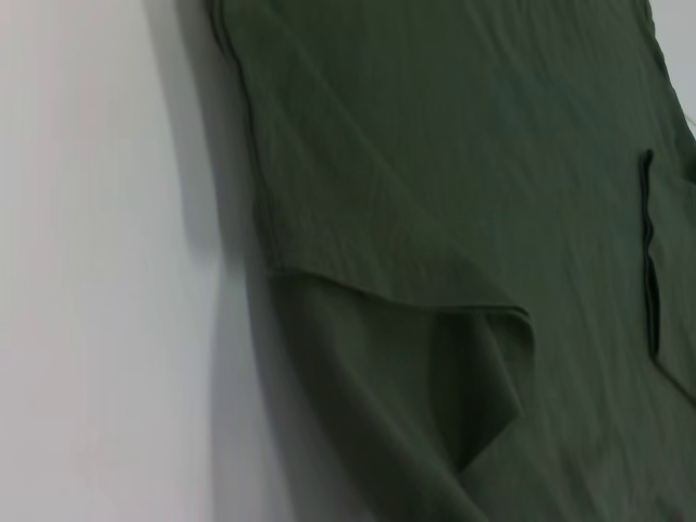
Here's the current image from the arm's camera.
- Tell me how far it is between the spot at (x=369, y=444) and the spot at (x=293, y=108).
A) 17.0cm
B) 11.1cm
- B)
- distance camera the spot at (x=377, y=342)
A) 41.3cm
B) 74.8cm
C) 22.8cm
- C)
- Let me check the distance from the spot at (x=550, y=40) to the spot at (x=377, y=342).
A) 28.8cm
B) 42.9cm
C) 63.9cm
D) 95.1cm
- A)
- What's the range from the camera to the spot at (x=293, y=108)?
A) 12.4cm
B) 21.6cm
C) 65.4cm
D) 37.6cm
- B)
